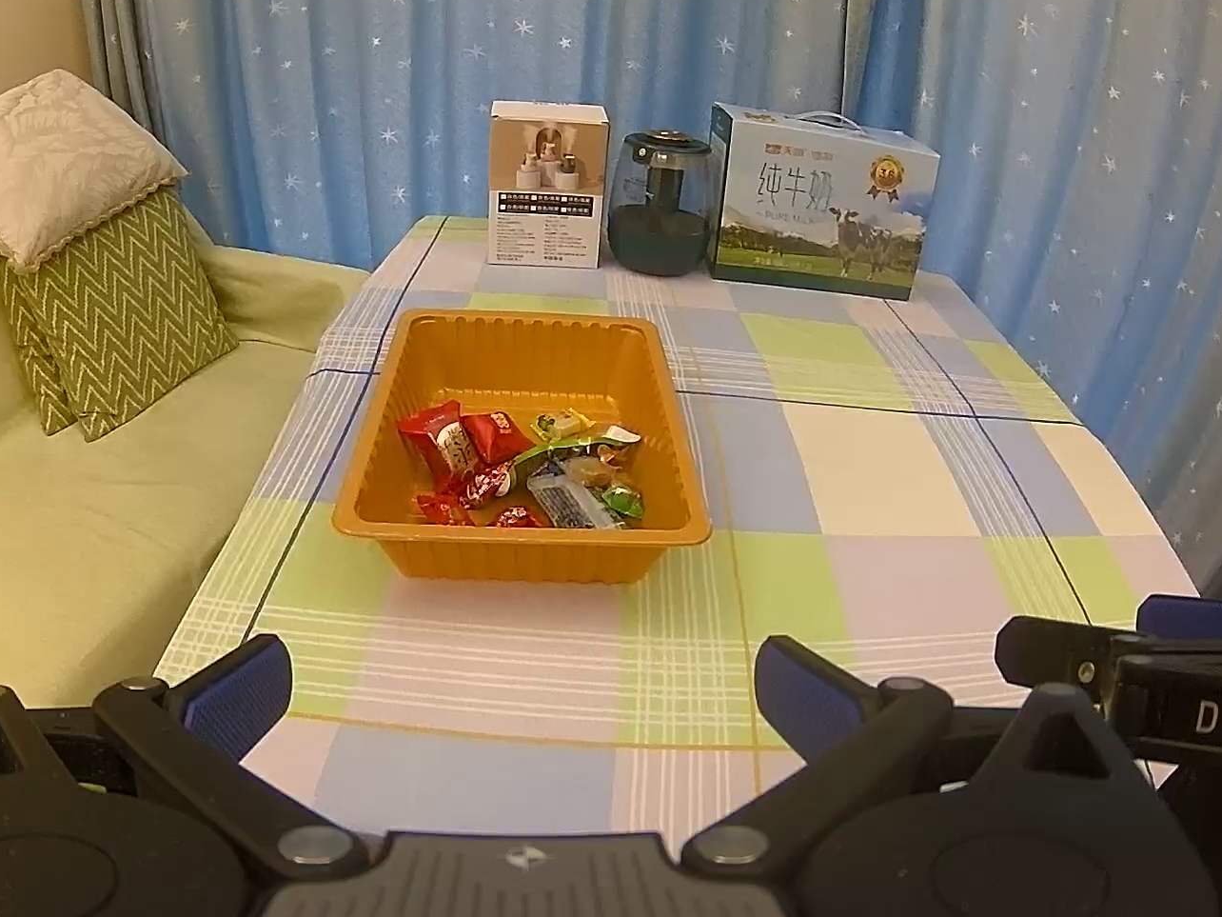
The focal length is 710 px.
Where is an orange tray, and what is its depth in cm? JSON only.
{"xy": [523, 366], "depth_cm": 60.3}
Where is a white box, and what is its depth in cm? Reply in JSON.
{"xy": [544, 147], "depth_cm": 74.7}
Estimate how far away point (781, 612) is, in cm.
42.9
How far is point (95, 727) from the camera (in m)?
0.080
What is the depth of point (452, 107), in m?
1.110
